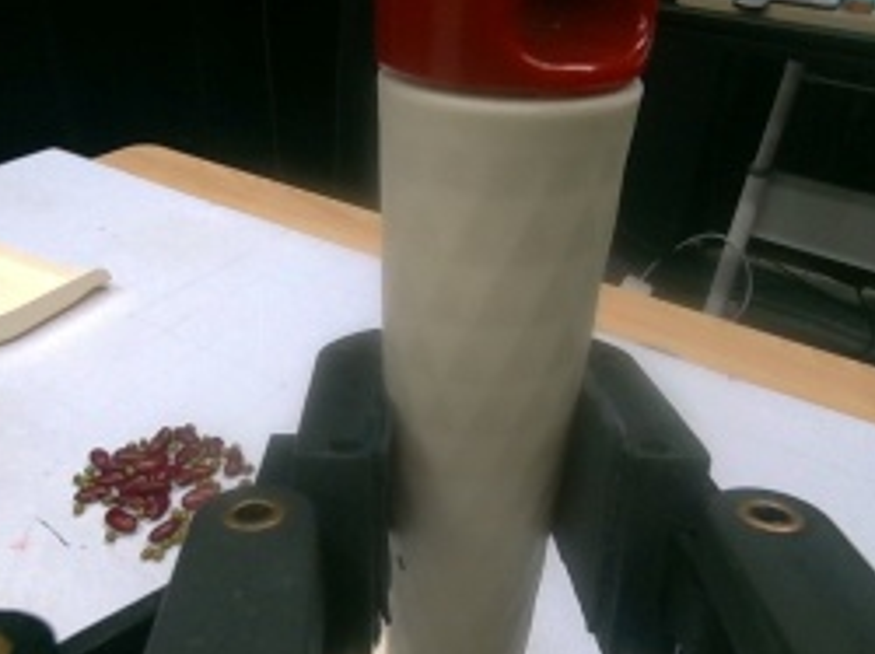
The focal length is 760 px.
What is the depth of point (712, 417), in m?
0.40
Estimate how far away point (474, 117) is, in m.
0.07
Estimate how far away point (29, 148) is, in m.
1.33
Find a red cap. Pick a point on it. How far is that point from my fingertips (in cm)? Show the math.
Where the fingertips would meet: pixel (464, 432), depth ≈ 11.2 cm
Red cap: pixel (495, 22), depth ≈ 6.3 cm
Ahead = object depth − fingertip depth = 6.3 − 11.2 = -4.9 cm
Right of the fingertips ≈ -0.1 cm
Down from the fingertips ≈ -3.8 cm
Straight-line distance = √(ahead² + right² + down²) = √((-4.9)² + (-0.1)² + (-3.8)²) = 6.2 cm
